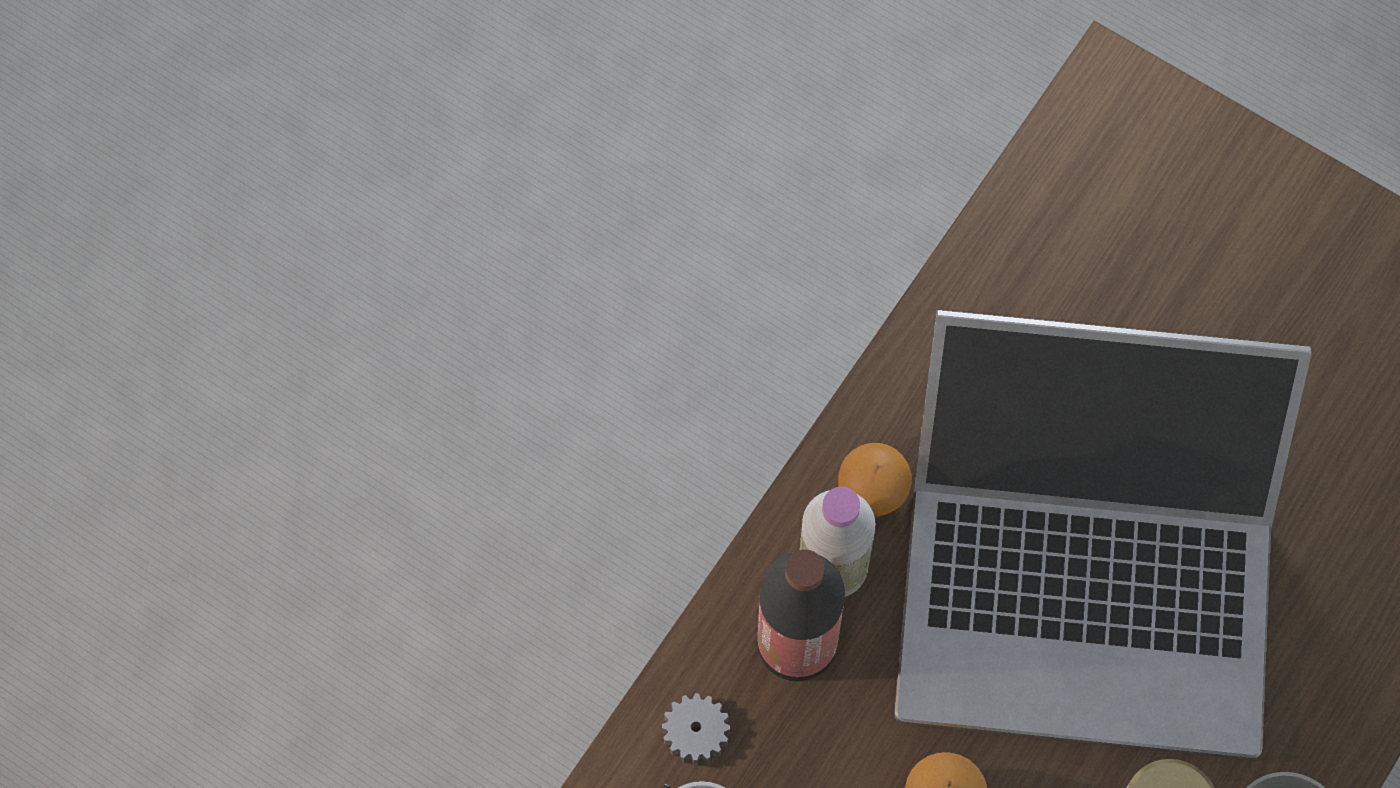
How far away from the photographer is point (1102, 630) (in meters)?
2.437

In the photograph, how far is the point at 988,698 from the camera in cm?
241.8

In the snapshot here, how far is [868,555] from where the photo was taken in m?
2.396

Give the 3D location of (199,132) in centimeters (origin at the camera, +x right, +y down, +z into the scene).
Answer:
(-57.4, -30.0, 332.7)

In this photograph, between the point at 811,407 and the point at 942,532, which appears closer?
the point at 942,532

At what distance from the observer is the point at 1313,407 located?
8.268 feet

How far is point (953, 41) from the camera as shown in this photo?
3.364 metres

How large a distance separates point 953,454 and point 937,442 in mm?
18

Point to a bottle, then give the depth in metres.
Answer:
(840,533), 2.335 metres

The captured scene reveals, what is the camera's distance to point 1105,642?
2.434 meters

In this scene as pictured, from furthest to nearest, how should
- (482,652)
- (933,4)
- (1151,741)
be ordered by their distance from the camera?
1. (933,4)
2. (482,652)
3. (1151,741)

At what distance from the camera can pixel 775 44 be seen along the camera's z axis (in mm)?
3364

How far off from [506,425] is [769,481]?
297 millimetres

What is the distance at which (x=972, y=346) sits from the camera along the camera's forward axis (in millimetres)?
2382

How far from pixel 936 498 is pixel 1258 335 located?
0.326m

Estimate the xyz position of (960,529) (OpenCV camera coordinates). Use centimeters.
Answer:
(22.2, 11.5, 246.8)

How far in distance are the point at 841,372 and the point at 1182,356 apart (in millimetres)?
885
